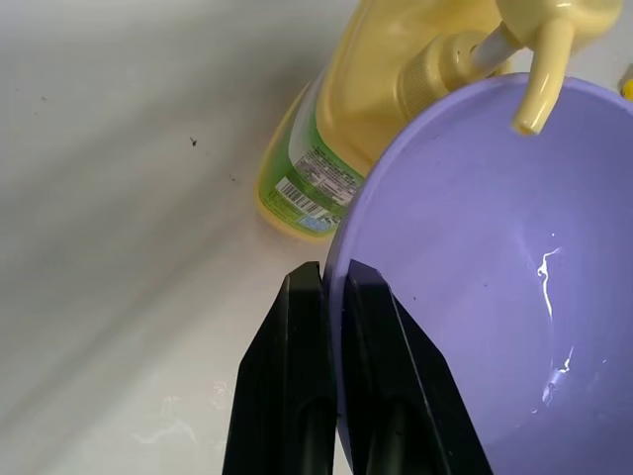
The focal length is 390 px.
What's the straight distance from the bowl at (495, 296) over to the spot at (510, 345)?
2.0 cm

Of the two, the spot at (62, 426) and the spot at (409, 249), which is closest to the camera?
the spot at (409, 249)

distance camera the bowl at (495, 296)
13.9 cm

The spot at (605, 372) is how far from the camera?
14.5 cm

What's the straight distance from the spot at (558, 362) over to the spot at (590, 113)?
9.2 cm

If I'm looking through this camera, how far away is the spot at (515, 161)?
13.0 cm

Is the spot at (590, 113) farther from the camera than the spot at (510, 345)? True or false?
false

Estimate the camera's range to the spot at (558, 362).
14.7 cm

